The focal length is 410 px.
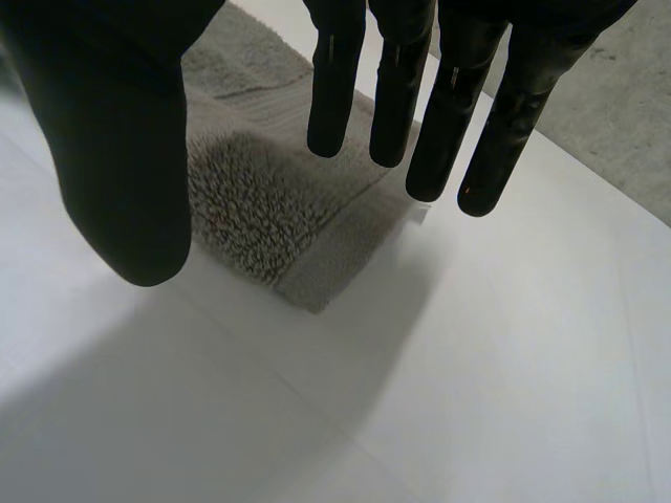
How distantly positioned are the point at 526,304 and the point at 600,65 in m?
0.35

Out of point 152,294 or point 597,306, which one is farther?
point 597,306

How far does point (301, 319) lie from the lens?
242mm

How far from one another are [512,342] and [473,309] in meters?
0.04

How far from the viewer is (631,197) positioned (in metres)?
0.53

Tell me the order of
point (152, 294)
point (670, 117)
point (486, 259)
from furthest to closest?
point (670, 117)
point (486, 259)
point (152, 294)

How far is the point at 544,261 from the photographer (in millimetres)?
375

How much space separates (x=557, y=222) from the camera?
424 mm

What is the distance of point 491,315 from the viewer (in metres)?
0.31

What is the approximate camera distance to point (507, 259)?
1.167 ft

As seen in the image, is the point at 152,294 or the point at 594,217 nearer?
the point at 152,294

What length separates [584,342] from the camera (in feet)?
1.07

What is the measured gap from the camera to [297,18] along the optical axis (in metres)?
0.44

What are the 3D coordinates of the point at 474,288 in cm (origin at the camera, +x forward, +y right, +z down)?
(31.8, 11.0, 3.1)

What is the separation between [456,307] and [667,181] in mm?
408

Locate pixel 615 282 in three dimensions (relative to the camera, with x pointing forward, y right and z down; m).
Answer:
(0.396, 0.275, 0.033)

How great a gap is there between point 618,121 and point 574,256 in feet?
0.75

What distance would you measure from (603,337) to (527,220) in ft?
0.41

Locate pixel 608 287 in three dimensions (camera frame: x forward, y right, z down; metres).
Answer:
(0.387, 0.262, 0.037)

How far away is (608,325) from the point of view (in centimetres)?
35.2

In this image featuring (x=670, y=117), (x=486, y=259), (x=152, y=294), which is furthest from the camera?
(x=670, y=117)

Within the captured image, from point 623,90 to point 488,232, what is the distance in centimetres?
29.9

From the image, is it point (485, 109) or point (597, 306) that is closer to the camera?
point (597, 306)
